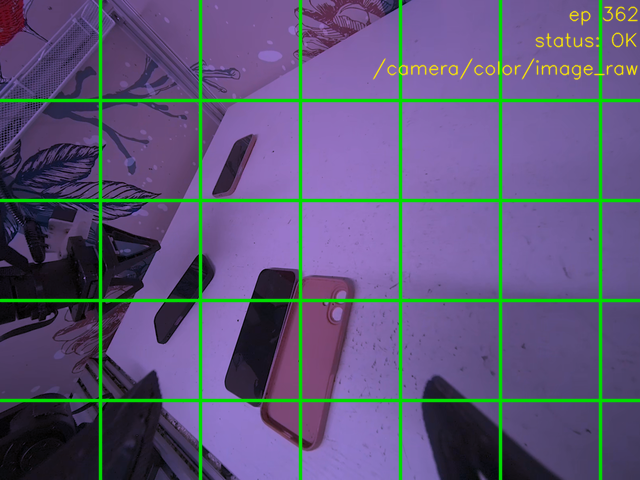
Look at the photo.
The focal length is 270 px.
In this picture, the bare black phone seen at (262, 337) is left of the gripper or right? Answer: left
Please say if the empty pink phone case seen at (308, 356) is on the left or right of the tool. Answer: right
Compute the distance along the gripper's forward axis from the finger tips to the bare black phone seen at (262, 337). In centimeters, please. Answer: 18
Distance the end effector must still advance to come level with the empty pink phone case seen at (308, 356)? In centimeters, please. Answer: 14
